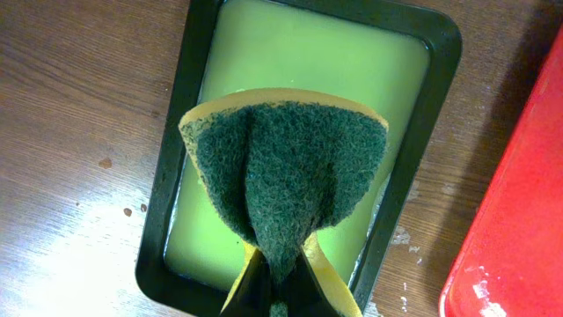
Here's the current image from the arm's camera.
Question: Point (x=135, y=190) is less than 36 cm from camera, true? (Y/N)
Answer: Y

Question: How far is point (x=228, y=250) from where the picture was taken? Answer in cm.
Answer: I'd estimate 25.9 cm.

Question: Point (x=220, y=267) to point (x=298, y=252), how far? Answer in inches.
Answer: Approximately 8.1 in.

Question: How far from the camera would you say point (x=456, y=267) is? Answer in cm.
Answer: The camera is 22.8 cm from point (x=456, y=267).

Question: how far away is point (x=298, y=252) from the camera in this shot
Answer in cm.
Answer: It's roughly 8.1 cm from the lens.

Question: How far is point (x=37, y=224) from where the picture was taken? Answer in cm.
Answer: 29.0 cm.

